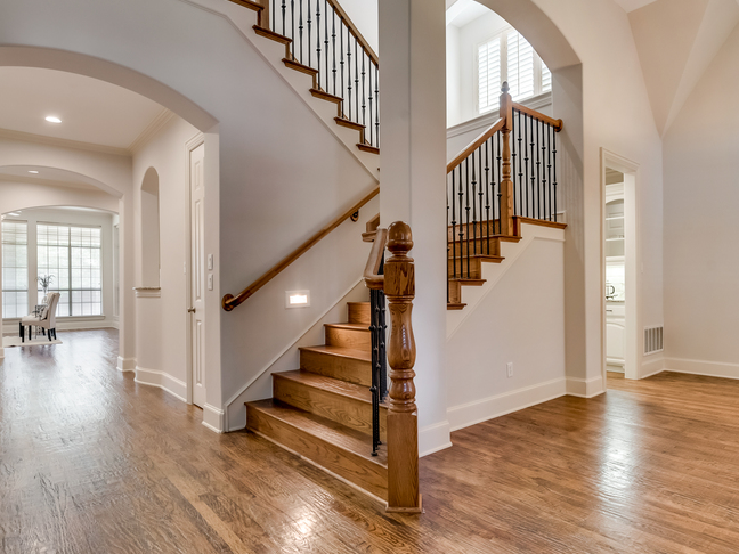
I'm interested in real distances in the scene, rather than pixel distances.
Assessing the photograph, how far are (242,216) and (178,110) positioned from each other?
864 mm

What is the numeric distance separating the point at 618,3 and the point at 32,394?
715 cm

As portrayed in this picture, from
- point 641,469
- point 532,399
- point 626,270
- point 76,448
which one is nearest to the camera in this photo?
point 641,469

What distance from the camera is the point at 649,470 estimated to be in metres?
2.59

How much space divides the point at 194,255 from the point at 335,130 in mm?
1732

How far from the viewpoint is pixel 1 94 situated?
4572 mm

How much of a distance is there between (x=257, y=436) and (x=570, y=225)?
331cm

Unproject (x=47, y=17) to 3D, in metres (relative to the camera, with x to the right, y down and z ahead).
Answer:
(-1.83, -1.48, 2.87)

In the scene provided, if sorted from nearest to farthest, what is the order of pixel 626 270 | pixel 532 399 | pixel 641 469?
pixel 641 469, pixel 532 399, pixel 626 270

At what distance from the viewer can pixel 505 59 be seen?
6462 millimetres

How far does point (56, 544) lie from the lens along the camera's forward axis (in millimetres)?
2030

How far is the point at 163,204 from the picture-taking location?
17.3ft

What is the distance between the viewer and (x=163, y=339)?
209 inches

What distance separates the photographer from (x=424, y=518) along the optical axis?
2122mm

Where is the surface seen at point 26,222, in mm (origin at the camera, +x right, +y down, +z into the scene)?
(-8100, -1275, 11869)

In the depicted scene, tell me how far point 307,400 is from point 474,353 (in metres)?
1.28

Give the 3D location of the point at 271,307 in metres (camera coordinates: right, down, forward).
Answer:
(-0.75, 0.24, 3.77)

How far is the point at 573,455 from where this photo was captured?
284 cm

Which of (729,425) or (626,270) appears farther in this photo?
(626,270)

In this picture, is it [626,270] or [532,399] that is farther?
[626,270]

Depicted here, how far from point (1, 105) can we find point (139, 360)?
289 cm

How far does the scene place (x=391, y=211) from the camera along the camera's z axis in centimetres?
295

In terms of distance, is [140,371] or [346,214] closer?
[346,214]
